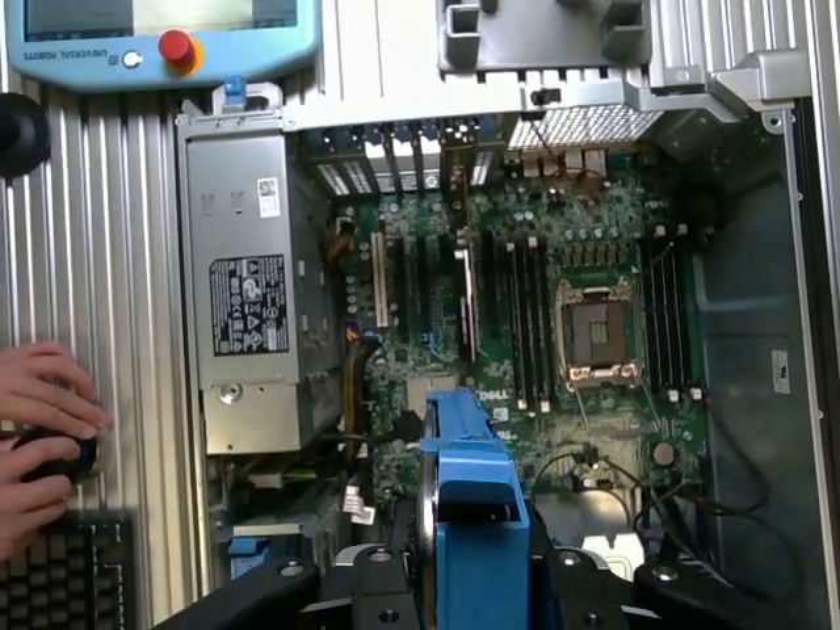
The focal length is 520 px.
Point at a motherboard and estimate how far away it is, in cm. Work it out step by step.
Pixel: (525, 302)
Edges: (509, 166), (534, 478)
Size in pixels = sqrt((534 - 509)**2 + (478 - 166)**2) = 313 px
Real size ~ 29.0 cm
Distance from the camera = focal length * real size / size in pixels = 520 * 29.0 / 313 = 48.2 cm
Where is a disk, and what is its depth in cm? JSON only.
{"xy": [473, 504], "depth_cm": 10.7}
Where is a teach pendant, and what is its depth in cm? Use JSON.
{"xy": [159, 40], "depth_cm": 45.5}
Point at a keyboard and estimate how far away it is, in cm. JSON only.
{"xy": [66, 578], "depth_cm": 47.3}
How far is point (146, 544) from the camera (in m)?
0.507
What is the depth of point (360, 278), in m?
0.484
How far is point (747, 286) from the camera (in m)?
0.392
